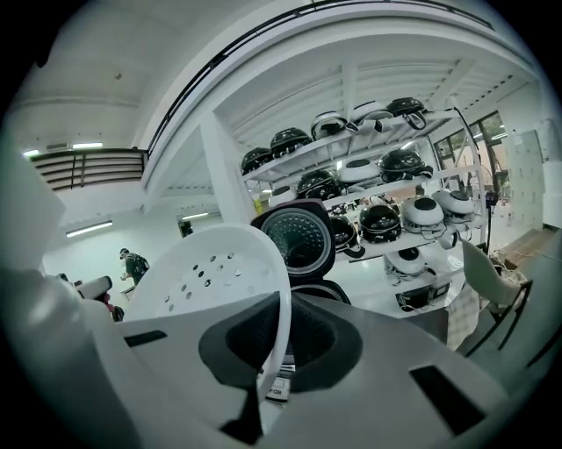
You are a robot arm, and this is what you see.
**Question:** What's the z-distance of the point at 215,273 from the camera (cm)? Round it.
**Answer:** 16 cm.

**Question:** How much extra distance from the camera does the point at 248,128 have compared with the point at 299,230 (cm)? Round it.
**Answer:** 135 cm.

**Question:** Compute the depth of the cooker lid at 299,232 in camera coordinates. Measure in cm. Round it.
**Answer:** 42 cm.

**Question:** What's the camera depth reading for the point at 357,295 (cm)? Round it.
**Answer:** 100 cm.

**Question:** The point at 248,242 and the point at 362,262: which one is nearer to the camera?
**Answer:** The point at 248,242.

